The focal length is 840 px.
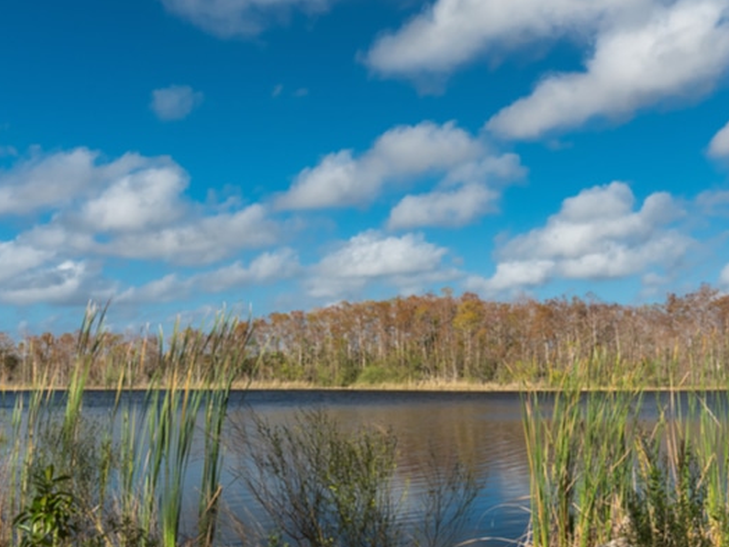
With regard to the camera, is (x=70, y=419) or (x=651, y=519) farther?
(x=70, y=419)

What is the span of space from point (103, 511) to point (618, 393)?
4.59 meters

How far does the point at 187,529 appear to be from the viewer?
6541 millimetres

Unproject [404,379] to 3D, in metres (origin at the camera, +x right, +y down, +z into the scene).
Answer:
(3.38, 9.15, 72.72)

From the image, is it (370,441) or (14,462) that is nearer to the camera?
(370,441)

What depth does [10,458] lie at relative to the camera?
22.4ft

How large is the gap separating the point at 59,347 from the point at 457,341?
74084 millimetres

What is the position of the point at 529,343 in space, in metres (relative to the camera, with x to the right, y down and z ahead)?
(14.12, 6.01, 72.87)

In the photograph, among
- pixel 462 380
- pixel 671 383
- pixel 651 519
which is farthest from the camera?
pixel 462 380

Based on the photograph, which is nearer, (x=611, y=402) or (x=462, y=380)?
(x=611, y=402)

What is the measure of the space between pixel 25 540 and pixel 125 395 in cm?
148

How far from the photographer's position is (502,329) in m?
79.5

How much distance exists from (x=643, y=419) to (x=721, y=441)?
5.66 ft

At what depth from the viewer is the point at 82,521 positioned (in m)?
6.15

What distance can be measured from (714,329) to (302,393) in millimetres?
56948

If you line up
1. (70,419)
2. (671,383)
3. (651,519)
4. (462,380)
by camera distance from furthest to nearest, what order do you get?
(462,380), (671,383), (70,419), (651,519)

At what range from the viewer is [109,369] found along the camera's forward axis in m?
6.51

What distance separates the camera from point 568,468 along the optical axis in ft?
24.6

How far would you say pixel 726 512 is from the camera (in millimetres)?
5721

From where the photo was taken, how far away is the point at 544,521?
7343mm

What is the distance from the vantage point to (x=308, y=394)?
59299mm

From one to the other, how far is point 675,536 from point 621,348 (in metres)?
3.82

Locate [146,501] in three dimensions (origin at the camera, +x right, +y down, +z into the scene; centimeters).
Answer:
(-150, 157, 573)
